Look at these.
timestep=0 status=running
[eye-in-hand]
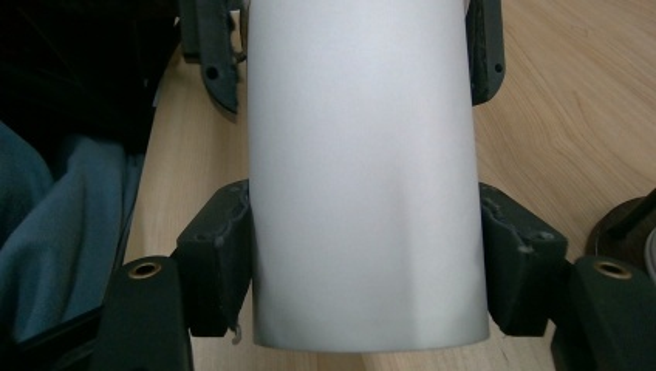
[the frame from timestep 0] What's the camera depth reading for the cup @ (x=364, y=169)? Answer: I'd estimate 0.069 m.
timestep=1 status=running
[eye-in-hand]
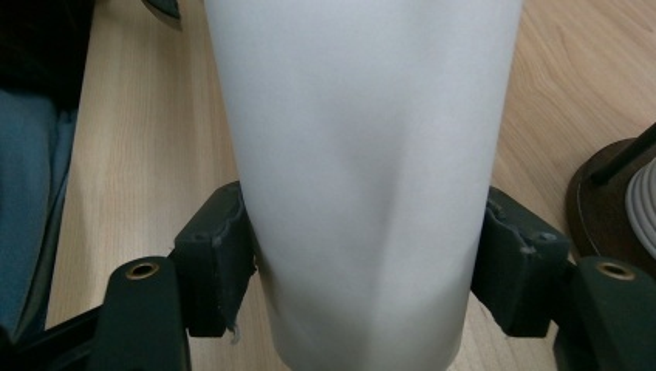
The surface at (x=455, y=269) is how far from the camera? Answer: Looks like 0.072 m.
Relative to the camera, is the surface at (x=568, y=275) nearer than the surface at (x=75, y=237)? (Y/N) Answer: Y
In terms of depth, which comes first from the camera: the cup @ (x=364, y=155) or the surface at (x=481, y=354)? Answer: The closer one is the cup @ (x=364, y=155).
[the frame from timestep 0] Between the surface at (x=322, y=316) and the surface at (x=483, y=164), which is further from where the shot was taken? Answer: I'd go with the surface at (x=483, y=164).
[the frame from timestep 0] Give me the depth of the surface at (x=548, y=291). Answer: The surface at (x=548, y=291) sits about 0.067 m away.
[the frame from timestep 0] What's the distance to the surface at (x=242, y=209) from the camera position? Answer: It's roughly 0.078 m from the lens.
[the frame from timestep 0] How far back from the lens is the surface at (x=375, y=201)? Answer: It's 0.068 m away.
